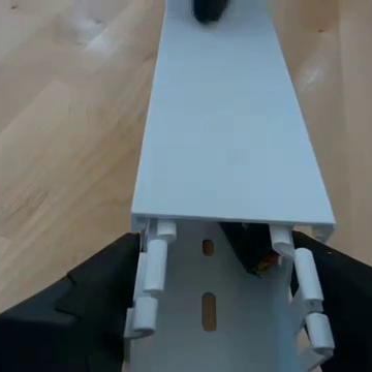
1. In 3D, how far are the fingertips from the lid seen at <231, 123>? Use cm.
It's 4.2 cm.
